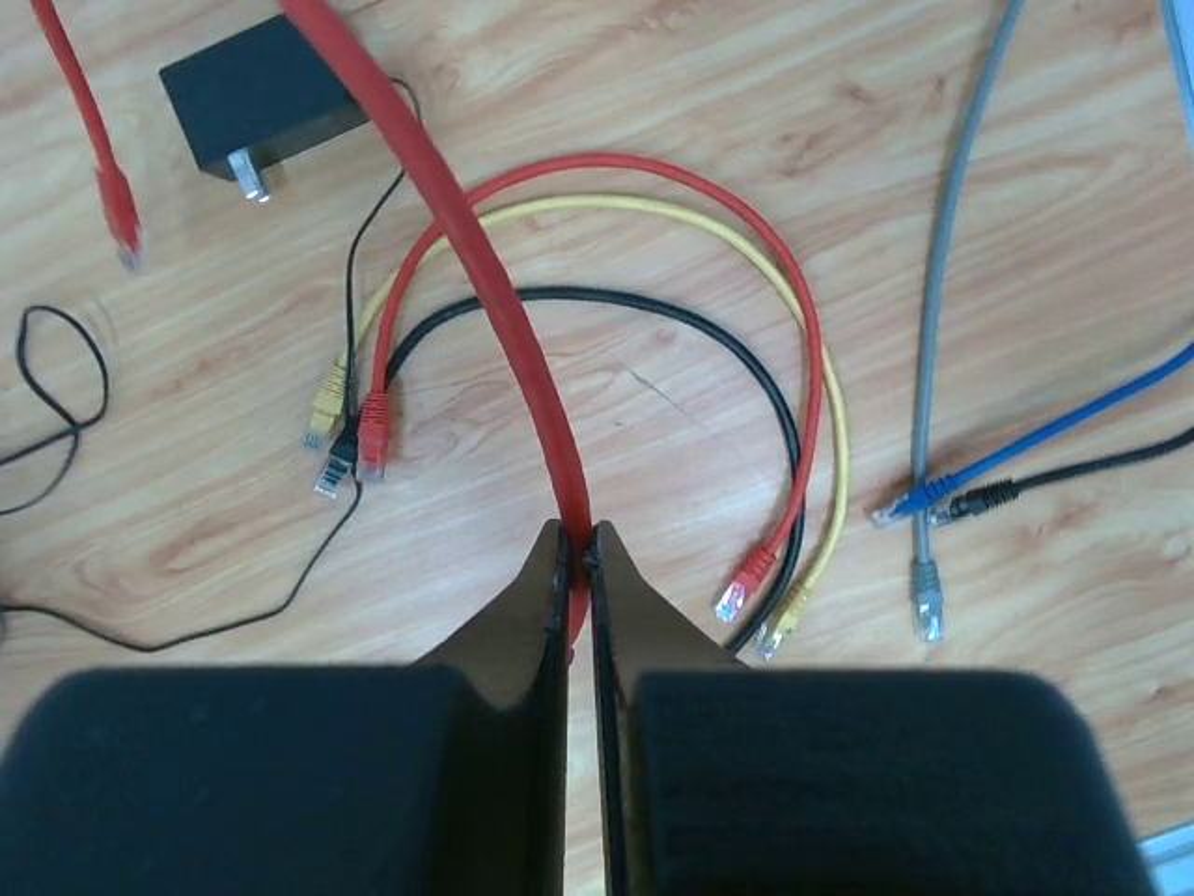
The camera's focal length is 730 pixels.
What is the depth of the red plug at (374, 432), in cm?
35.2
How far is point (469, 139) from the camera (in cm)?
33.8
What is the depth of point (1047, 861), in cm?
2.9
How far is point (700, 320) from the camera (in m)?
0.347
